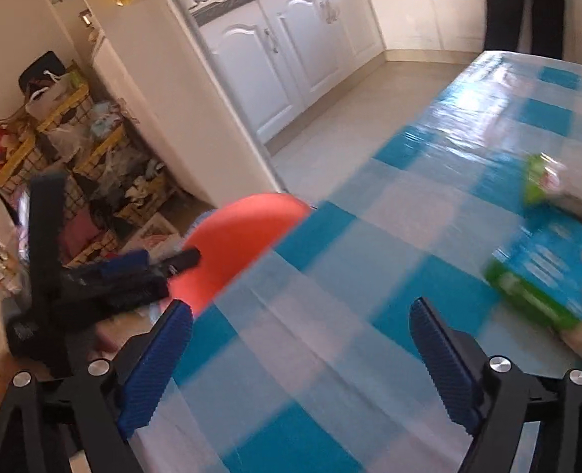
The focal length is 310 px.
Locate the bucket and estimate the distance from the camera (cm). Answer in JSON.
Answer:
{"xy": [247, 234], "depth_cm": 45.2}

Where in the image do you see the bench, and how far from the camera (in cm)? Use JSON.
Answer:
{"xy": [327, 289], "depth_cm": 18.8}

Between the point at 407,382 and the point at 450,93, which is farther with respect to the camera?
the point at 450,93

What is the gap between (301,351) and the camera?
0.548ft

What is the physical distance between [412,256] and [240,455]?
154mm

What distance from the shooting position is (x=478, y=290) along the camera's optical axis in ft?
0.478

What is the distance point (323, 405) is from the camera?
0.141 metres

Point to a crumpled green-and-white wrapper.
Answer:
[571, 193]

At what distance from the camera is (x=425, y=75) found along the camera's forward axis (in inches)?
59.09

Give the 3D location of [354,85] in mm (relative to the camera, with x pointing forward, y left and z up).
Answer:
(1679, -377, 908)

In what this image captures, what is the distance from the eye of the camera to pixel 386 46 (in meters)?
1.709

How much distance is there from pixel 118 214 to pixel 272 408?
1340 mm

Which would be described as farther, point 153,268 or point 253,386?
point 153,268

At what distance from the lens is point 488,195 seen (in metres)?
0.181

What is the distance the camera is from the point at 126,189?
1229 millimetres

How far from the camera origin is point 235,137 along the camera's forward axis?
3.366 feet

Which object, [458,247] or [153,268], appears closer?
[458,247]

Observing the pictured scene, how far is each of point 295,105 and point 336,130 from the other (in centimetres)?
24.9

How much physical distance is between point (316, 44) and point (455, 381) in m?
1.686

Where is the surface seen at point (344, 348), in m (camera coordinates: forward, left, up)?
(0.158, -0.028, -0.061)
